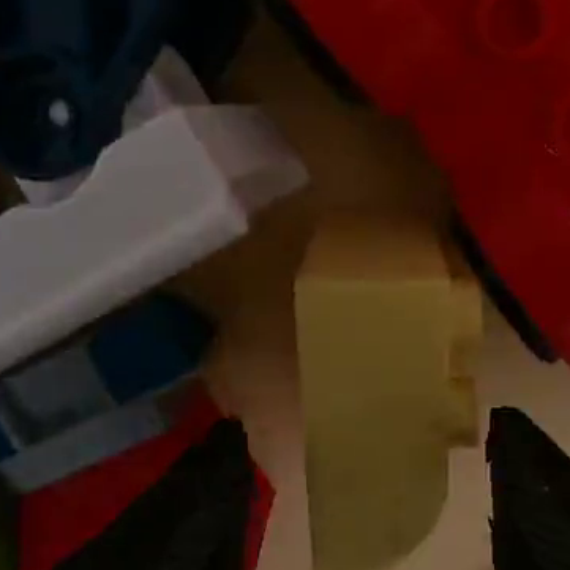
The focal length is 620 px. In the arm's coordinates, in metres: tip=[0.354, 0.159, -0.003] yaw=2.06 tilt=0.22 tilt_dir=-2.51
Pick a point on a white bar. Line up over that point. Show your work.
White bar: pixel (57, 248)
Where the gripper would land: (371, 446)
Offset right in the image ≈ -0.035 m
Offset up in the image ≈ 0.037 m
Image right, in the arm's axes = (cos(yaw), sin(yaw)) = (cos(2.06), sin(2.06)) = (-0.470, 0.883)
Image up, in the arm's axes = (-sin(yaw), cos(yaw)) = (-0.883, -0.470)
Move = offset right · image right + offset up · image up = -0.035 · (-0.470, 0.883) + 0.037 · (-0.883, -0.470) = (-0.016, -0.048) m
Goal = tip + move = (0.354, 0.159) + (-0.016, -0.048) = (0.338, 0.111) m
Length of the move = √((-0.016)² + (-0.048)²) = 0.051 m
Already lined up (within 0.02 m)? 0.051 ≥ 0.02, so no
